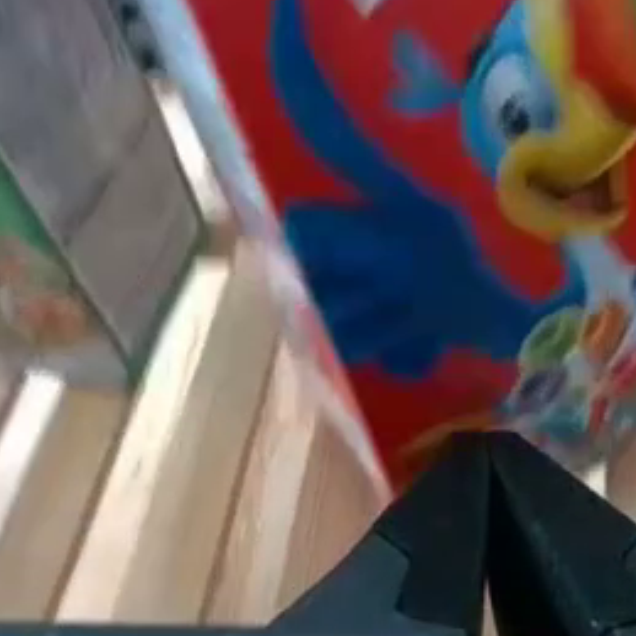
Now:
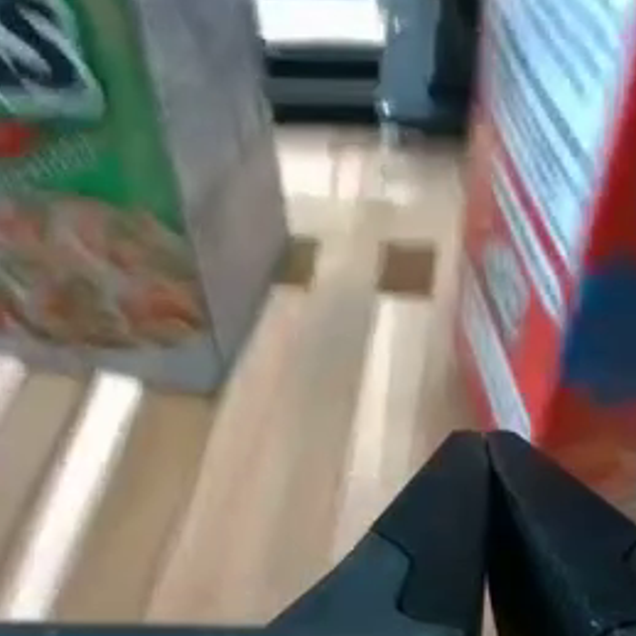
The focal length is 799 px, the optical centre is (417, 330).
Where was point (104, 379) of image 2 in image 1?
[30, 380]
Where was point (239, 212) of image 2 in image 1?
[127, 211]
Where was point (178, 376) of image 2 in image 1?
[92, 378]
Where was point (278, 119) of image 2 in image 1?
hidden
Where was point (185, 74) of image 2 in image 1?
[18, 96]
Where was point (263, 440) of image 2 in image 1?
[169, 433]
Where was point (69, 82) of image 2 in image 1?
out of view
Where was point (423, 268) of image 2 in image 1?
hidden
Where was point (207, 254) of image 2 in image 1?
[86, 261]
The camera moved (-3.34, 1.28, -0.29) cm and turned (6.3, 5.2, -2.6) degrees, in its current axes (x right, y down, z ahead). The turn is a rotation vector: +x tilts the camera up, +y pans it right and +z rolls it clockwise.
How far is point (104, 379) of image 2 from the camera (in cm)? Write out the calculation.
In image 1: (30, 380)
Lens distortion: small
With the camera's turn undone = (30, 380) rotated by (-6.3, -5.2, 2.6) degrees = (-74, 453)
Disparity in x = -74 − 104 = -178 px
Pixels from centre = -74 − 417 = -491 px
Depth = (focal length × move right − pixels from centre × move ahead) ÷ disparity = (799 × (-3.34) − (-491) × (-0.29)) ÷ (-178) = (-2668.66 − 142.39) ÷ (-178) = -2811.05 ÷ (-178) = 15.8 cm
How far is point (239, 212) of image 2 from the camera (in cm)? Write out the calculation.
In image 1: (127, 211)
Lens distortion: small
With the camera's turn undone = (127, 211) rotated by (-6.3, -5.2, 2.6) degrees = (50, 282)
Disparity in x = 50 − 239 = -189 px
Pixels from centre = 50 − 417 = -367 px
Depth = (focal length × move right − pixels from centre × move ahead) ÷ disparity = (799 × (-3.34) − (-367) × (-0.29)) ÷ (-189) = (-2668.66 − 106.43) ÷ (-189) = -2775.09 ÷ (-189) = 14.7 cm
